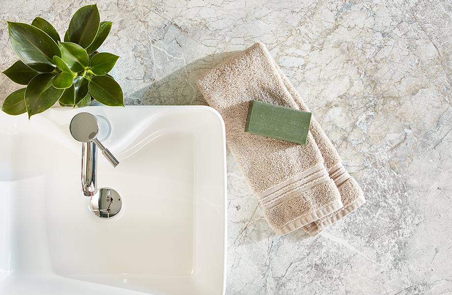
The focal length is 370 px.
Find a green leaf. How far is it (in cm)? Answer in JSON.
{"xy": [33, 46], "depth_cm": 46.8}
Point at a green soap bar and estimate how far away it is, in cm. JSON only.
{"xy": [278, 122], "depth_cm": 63.5}
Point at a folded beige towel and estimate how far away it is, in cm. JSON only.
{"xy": [267, 157], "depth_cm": 64.9}
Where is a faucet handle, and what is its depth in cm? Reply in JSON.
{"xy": [91, 132], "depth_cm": 50.2}
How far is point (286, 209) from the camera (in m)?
0.655
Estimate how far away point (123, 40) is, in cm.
68.4
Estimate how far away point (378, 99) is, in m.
0.716
